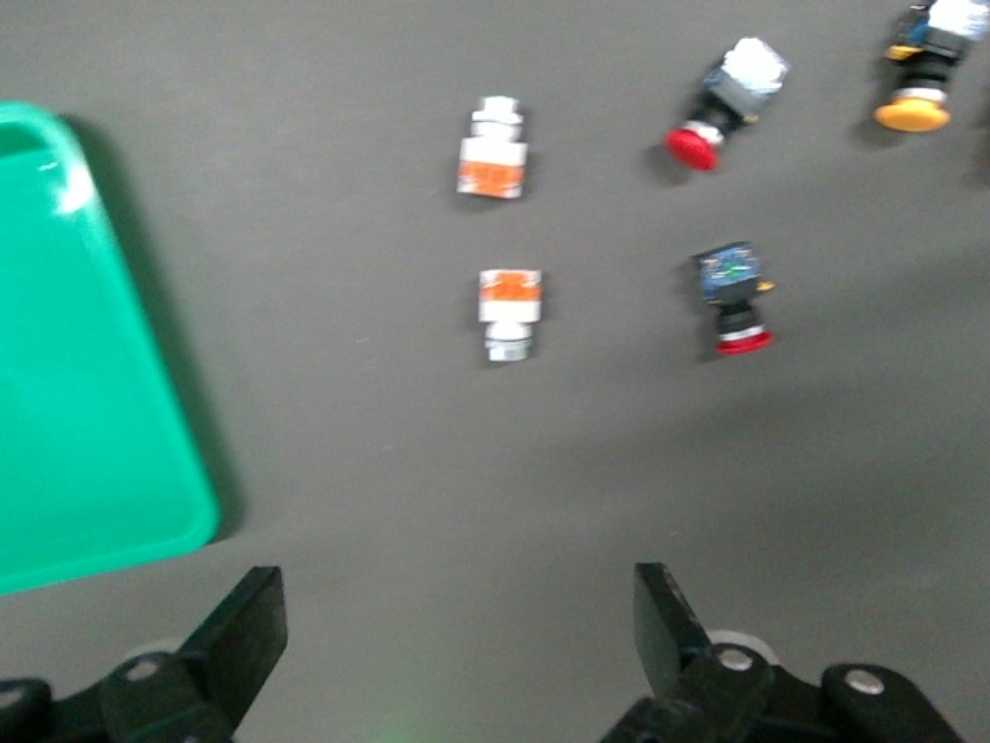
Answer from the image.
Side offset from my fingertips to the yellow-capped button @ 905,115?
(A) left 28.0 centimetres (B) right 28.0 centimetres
B
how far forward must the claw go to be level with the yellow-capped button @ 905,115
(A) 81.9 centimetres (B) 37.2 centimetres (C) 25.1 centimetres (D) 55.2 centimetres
C
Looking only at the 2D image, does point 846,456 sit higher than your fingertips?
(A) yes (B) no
A
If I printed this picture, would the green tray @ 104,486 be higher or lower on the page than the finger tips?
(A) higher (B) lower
A
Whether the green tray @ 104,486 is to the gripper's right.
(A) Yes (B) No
B
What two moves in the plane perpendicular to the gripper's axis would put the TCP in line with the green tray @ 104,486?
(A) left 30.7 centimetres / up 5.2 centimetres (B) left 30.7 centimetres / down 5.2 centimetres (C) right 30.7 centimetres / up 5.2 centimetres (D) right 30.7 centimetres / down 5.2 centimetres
B
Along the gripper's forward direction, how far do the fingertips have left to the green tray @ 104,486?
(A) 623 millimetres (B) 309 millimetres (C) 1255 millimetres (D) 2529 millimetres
B
